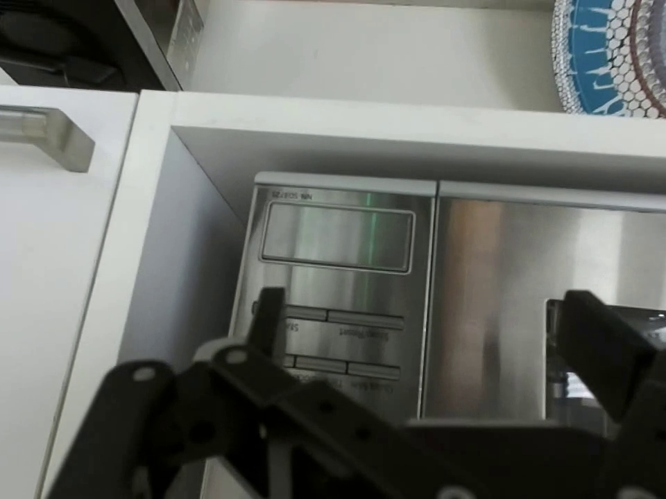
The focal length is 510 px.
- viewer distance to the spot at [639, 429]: 8.6 centimetres
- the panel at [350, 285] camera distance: 22.8 centimetres
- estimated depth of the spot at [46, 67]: 51.7 centimetres
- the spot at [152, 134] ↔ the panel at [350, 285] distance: 12.0 centimetres
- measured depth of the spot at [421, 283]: 22.6 centimetres
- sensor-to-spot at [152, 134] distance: 24.4 centimetres
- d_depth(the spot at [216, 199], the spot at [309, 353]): 8.2 centimetres
